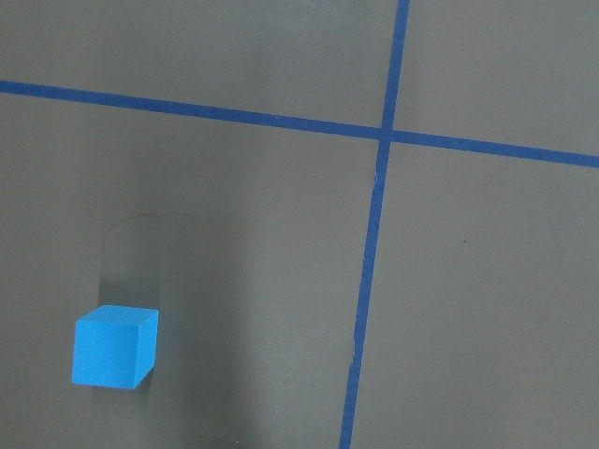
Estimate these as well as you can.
width across the blue block: 6.3cm.
the blue block depth (from camera): 32.9cm.
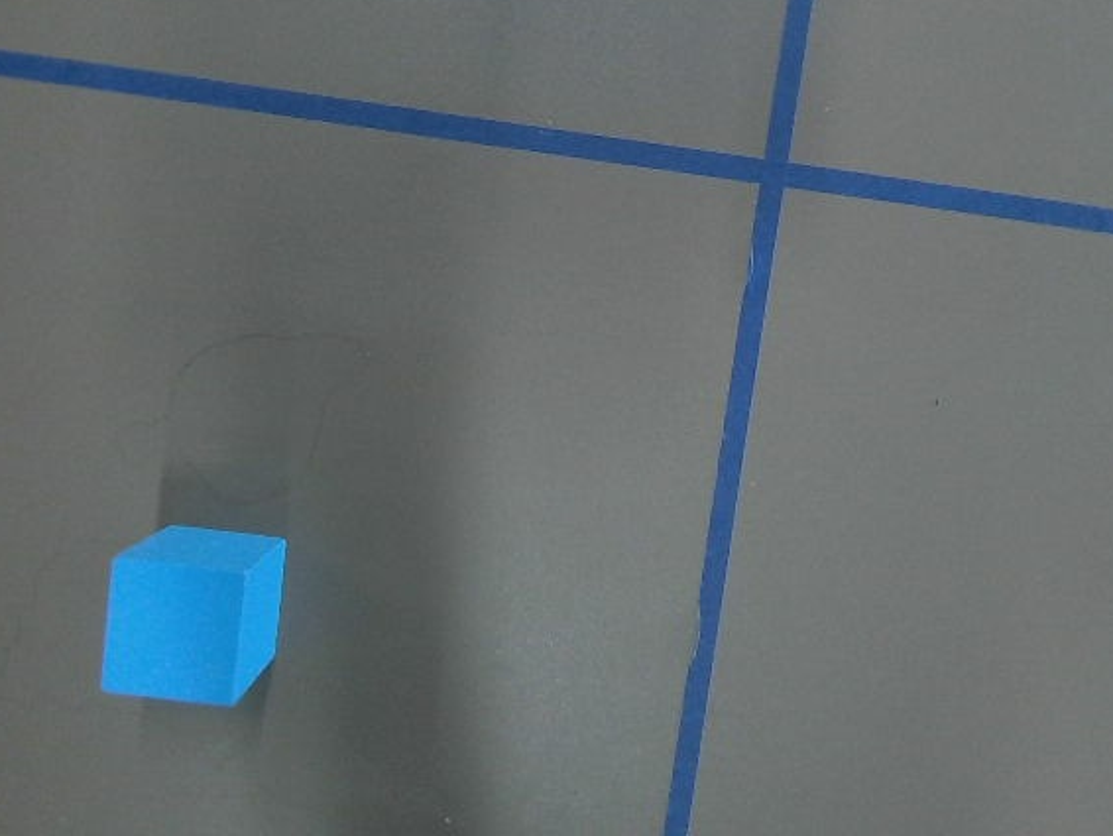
the blue block depth (from camera): 32.5cm.
